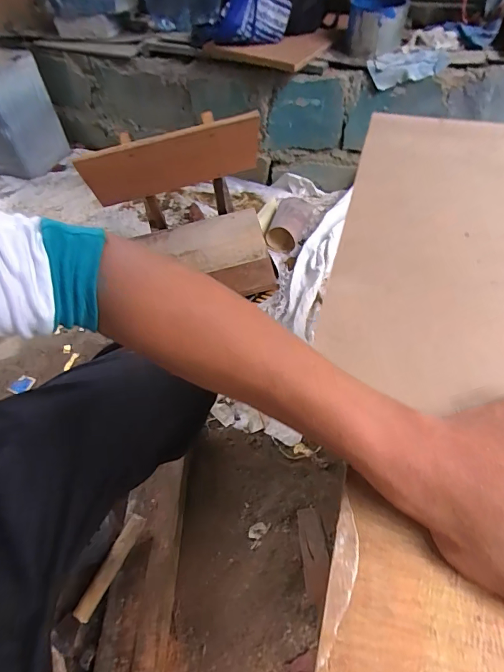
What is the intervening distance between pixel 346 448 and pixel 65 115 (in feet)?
5.674

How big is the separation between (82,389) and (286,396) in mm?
332

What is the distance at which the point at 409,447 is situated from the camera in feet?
0.710

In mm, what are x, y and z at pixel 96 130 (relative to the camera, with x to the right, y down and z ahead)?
(-570, -753, 1483)

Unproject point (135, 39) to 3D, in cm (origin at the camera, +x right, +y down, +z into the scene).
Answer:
(-36.6, -93.4, 127.4)

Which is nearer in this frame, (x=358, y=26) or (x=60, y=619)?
(x=60, y=619)

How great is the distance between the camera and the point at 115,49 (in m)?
1.276

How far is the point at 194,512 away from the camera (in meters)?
0.796

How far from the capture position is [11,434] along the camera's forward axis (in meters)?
0.462

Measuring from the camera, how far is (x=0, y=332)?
250 mm

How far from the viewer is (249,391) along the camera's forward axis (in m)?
0.243

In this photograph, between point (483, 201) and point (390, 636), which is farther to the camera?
point (483, 201)

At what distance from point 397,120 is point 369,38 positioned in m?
0.849

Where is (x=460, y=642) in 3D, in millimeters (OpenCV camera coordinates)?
(102, 150, 198)

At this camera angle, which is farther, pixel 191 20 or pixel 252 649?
pixel 191 20

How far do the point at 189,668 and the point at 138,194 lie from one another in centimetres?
88.9

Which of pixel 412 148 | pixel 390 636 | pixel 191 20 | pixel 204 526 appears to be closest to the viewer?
pixel 390 636

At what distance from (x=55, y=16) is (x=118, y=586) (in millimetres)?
1632

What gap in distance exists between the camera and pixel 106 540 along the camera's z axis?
2.300 ft

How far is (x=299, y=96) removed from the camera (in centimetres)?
116.4

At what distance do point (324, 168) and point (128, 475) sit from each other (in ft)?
3.700

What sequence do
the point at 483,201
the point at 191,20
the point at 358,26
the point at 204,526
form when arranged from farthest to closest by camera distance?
the point at 191,20 → the point at 358,26 → the point at 204,526 → the point at 483,201

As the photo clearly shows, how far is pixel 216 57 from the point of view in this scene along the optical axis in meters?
1.166
